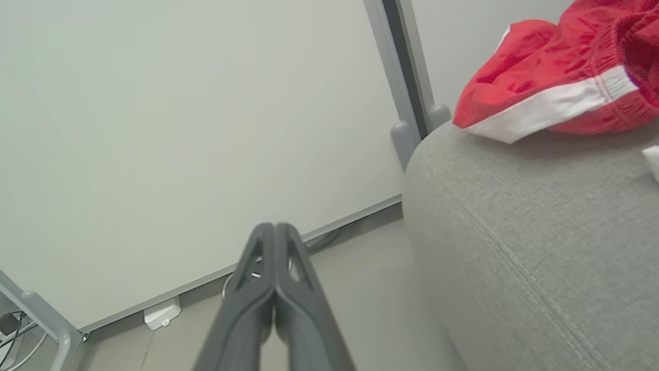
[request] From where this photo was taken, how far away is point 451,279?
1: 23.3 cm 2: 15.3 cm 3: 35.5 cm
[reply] 3: 35.5 cm
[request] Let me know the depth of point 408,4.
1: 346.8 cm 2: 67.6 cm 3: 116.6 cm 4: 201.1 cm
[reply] 2: 67.6 cm
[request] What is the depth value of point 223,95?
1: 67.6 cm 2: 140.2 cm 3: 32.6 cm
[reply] 1: 67.6 cm
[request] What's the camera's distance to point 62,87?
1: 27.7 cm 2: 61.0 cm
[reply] 2: 61.0 cm
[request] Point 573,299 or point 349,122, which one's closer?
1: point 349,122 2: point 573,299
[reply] 2: point 573,299
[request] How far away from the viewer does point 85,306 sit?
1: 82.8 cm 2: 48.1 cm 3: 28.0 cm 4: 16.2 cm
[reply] 1: 82.8 cm
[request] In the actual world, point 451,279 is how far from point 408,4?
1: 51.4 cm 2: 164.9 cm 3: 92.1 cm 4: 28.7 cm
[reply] 1: 51.4 cm
